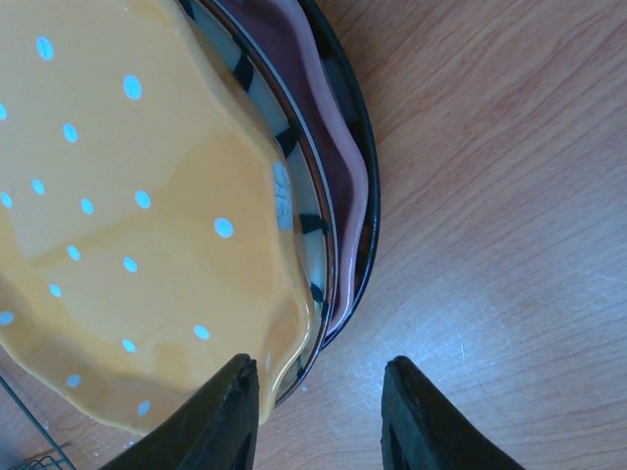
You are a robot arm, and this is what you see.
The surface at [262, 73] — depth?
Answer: Around 0.104 m.
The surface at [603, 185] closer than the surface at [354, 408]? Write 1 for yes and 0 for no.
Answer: 1
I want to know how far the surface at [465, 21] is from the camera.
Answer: 0.135 m.
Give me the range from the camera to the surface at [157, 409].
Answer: It's roughly 0.180 m from the lens.
